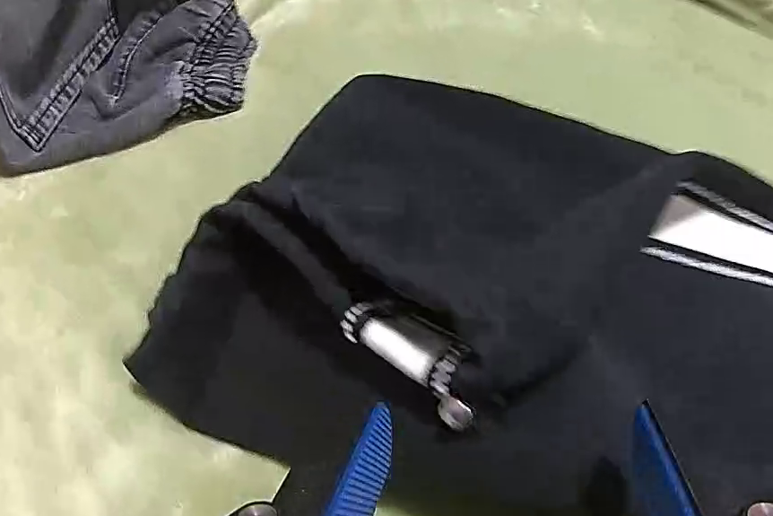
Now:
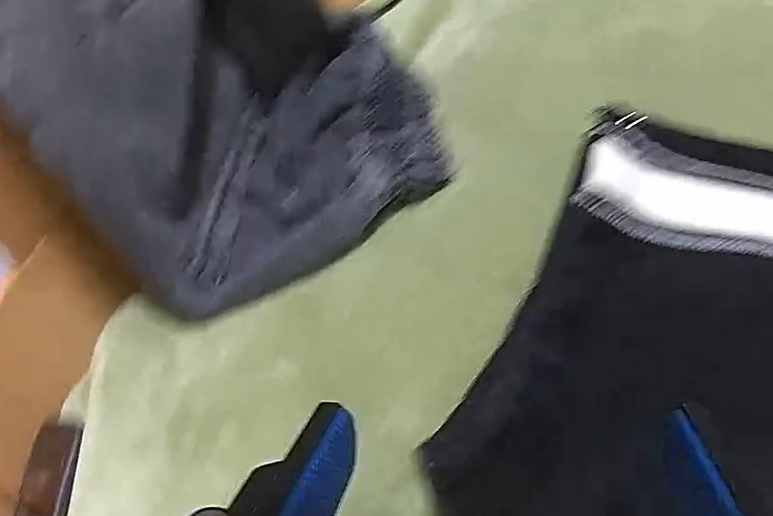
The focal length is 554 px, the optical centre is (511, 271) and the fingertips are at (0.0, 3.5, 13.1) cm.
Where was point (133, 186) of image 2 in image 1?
out of view
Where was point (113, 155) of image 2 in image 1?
out of view
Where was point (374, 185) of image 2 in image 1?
[176, 94]
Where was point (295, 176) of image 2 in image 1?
[126, 85]
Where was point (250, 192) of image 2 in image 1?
[87, 90]
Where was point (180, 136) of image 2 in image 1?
[45, 25]
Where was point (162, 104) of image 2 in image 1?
out of view
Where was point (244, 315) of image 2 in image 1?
[48, 172]
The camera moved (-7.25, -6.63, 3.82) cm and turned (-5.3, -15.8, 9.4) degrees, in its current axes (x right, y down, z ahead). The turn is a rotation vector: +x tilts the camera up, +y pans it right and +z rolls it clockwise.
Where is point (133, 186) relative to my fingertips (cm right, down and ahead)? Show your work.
Same point in image 1: out of view, so can't triangulate
Depth by eye ≈ 25.2 cm
Right of the camera ≈ -21.0 cm
Down from the camera ≈ -4.7 cm
Offset = (right, down, depth) - fingertips = (-21.0, -4.7, 25.2) - (0.0, 3.5, 13.1) = (-21.0, -8.2, 12.1) cm
Between the fingers? no
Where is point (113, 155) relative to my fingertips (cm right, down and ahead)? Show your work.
Same point in image 1: out of view, so can't triangulate
Depth by eye ≈ 23.9 cm
Right of the camera ≈ -21.7 cm
Down from the camera ≈ -6.3 cm
Offset = (right, down, depth) - fingertips = (-21.7, -6.3, 23.9) - (0.0, 3.5, 13.1) = (-21.7, -9.8, 10.8) cm
Between the fingers? no
